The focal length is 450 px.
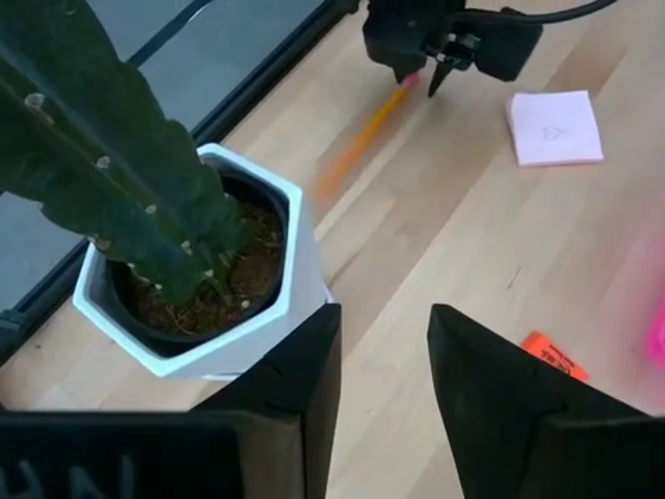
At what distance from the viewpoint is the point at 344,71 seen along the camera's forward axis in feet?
1.611

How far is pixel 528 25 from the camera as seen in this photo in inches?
13.75

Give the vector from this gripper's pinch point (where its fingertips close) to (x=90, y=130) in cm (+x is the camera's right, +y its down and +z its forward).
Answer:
(-10.1, -6.3, 5.6)

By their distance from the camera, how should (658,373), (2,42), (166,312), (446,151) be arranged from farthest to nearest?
1. (446,151)
2. (658,373)
3. (166,312)
4. (2,42)

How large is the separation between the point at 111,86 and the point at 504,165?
1.152ft

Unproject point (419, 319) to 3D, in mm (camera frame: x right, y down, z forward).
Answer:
(72, 58, 368)

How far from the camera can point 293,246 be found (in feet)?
0.819

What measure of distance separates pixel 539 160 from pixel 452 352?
38.2 centimetres

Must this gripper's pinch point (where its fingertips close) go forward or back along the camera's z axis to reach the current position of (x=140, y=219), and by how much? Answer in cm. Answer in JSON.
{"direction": "forward", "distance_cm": 8.7}

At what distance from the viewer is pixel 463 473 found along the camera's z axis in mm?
83

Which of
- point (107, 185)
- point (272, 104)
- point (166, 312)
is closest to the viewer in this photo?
point (107, 185)

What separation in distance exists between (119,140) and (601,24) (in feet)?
1.729

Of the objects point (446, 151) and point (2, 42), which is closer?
point (2, 42)

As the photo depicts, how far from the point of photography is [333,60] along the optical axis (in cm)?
50.0

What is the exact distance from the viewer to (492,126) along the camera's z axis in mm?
441

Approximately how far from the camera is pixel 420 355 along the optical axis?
0.355 m

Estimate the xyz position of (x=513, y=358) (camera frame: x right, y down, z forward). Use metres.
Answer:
(0.031, 0.019, 0.076)

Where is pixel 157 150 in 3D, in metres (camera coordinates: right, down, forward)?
(-0.076, -0.043, 0.196)

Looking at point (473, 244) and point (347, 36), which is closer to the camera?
point (473, 244)

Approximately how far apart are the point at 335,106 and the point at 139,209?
32.2 cm

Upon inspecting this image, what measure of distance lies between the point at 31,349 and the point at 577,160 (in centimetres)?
52.1

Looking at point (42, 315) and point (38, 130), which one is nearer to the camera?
point (38, 130)

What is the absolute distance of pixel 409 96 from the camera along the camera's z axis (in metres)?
0.468

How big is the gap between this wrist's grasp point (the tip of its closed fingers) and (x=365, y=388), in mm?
257

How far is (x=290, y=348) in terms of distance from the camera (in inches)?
3.20

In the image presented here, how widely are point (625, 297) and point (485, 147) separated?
18.1 cm

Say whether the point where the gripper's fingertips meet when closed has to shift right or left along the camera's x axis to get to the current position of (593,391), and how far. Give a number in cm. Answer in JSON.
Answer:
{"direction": "right", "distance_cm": 2.5}
